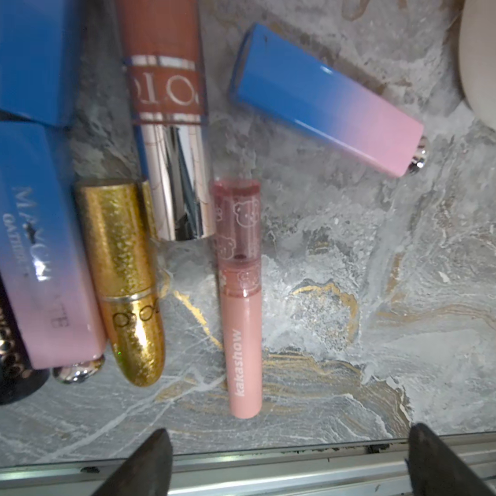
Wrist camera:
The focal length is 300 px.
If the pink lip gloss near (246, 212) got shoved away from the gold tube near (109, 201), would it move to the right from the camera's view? yes
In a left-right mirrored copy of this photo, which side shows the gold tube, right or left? right
